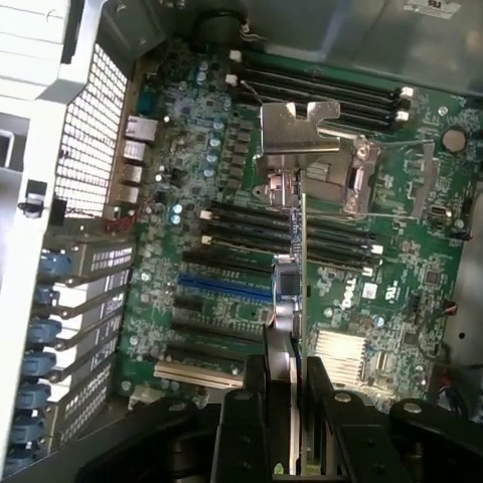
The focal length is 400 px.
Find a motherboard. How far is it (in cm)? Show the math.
Position in the image: (391, 196)
Edges: (138, 218), (458, 262)
Size in pixels = sqrt((458 - 138)**2 + (262 - 218)**2) = 323 px
True size ~ 28.4 cm
Distance from the camera = focal length * true size / size in pixels = 400 * 28.4 / 323 = 35.2 cm
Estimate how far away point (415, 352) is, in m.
0.351
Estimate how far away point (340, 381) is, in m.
0.349
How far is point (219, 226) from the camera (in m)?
0.341
